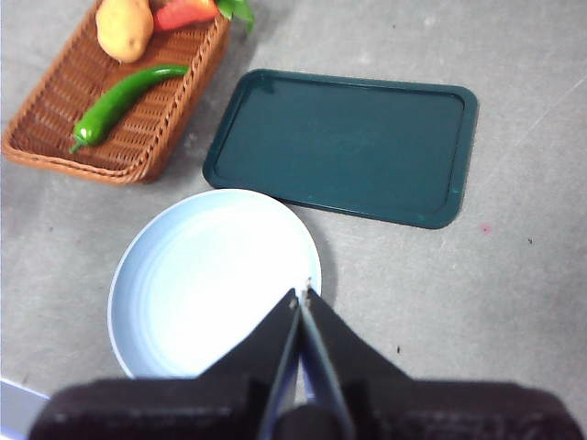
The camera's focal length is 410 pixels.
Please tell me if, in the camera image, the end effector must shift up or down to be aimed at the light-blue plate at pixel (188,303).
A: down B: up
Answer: A
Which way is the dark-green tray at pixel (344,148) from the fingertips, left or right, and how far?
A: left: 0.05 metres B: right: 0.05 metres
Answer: B
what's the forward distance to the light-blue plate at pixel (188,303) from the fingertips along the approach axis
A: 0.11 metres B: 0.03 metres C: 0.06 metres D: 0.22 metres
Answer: D
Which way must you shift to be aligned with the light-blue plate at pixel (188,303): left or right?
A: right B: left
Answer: B
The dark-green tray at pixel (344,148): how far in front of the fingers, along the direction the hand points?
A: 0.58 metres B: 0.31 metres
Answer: B
